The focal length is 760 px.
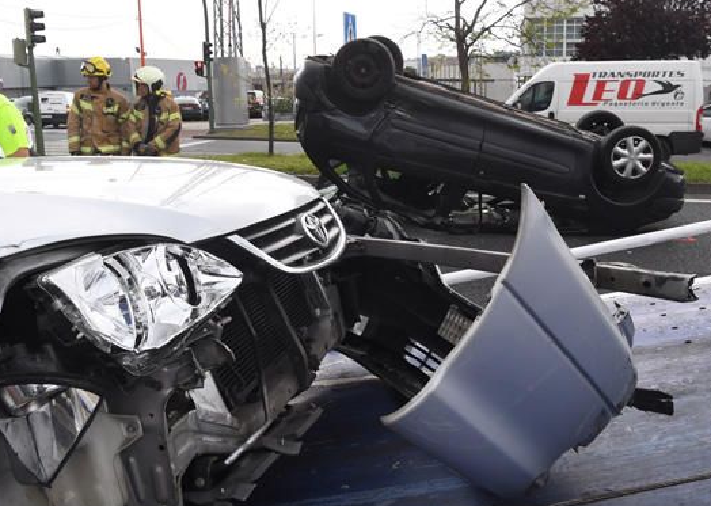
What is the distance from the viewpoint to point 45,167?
2.11 m

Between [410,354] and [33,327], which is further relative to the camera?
[410,354]

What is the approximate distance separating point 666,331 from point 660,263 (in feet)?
12.1

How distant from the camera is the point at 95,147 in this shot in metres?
7.21

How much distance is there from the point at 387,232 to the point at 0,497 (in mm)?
1462

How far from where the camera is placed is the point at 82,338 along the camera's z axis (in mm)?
1403

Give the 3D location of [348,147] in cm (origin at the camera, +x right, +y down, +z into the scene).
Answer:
(-7, -95, 684)

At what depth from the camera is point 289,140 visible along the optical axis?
23731 mm

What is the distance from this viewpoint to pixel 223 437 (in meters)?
1.74

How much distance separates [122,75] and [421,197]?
48.9 metres

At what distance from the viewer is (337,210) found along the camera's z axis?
264 cm

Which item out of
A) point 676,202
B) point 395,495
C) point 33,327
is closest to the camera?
point 33,327

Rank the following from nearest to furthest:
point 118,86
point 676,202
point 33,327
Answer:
point 33,327 → point 676,202 → point 118,86

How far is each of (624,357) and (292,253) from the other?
83 cm

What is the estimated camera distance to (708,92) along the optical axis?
42899mm

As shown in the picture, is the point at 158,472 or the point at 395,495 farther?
the point at 395,495

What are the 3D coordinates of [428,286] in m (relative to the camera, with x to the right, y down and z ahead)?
(0.24, 0.11, 2.52)

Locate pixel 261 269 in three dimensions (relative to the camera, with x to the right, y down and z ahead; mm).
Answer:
(-224, 39, 1821)

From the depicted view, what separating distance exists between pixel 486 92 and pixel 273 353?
34.5 metres

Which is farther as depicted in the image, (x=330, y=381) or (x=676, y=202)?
(x=676, y=202)

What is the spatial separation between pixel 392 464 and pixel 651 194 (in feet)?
19.7

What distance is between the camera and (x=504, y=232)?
7.65 meters

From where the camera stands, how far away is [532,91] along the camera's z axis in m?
17.6
